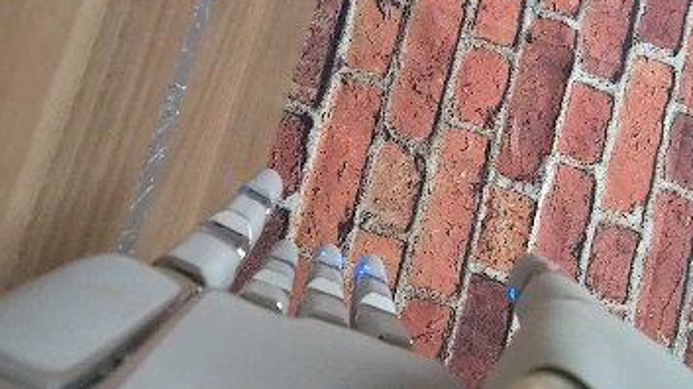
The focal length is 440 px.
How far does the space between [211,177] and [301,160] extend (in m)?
0.184

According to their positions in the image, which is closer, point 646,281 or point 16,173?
point 16,173

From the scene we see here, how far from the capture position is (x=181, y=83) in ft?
0.822

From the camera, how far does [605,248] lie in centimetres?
50.0

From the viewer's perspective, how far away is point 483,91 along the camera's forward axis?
1.709 ft

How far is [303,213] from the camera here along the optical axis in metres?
0.507

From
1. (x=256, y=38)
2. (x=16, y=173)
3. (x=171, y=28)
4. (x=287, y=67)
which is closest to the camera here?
(x=16, y=173)

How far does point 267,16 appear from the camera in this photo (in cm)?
36.7

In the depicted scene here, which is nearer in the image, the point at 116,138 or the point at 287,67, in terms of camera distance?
the point at 116,138

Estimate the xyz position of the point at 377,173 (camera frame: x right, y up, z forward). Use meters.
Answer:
(0.039, 0.022, 0.511)

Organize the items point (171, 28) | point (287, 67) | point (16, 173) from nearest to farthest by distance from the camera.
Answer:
1. point (16, 173)
2. point (171, 28)
3. point (287, 67)

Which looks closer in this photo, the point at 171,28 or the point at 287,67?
the point at 171,28

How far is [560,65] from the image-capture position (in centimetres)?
52.3

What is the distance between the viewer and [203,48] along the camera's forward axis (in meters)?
0.266

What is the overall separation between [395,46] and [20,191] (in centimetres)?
44.2

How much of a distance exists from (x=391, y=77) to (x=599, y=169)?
10.79 inches

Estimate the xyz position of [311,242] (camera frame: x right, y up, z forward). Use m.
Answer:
(-0.038, -0.052, 0.502)

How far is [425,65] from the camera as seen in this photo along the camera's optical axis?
525mm

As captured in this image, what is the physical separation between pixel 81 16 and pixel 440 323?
43.2 cm

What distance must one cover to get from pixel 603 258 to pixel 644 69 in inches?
8.88

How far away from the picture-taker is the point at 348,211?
506mm

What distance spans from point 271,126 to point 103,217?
28.3cm

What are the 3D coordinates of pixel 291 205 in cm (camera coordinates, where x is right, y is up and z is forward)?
(-6.1, -1.2, 50.6)
